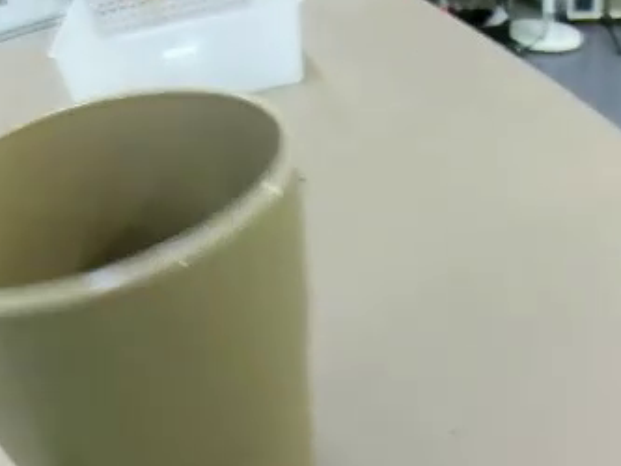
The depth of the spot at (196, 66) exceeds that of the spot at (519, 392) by 10.5 inches.
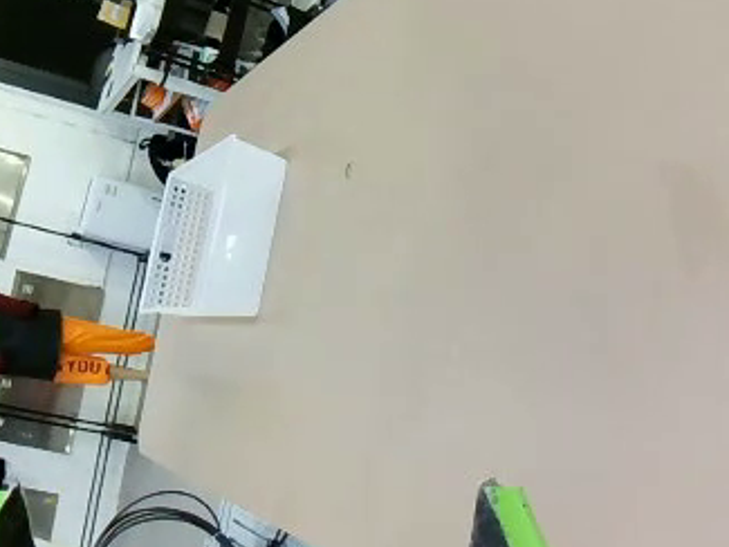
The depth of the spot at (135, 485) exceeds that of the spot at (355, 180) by 127.7 inches.
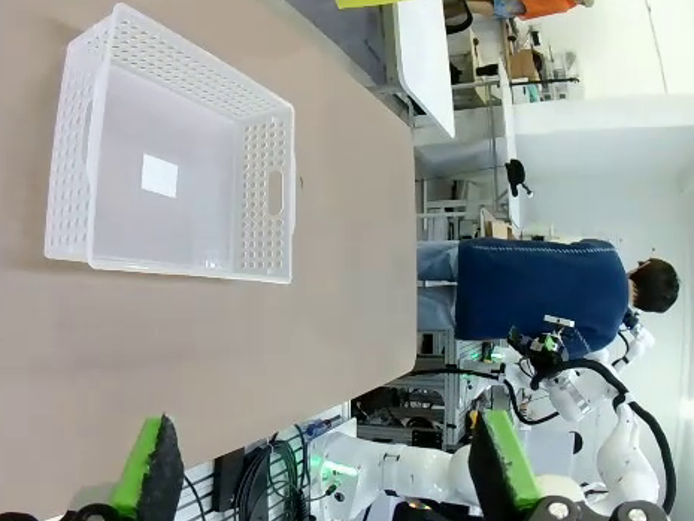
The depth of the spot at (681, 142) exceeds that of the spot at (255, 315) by 132.5 inches.
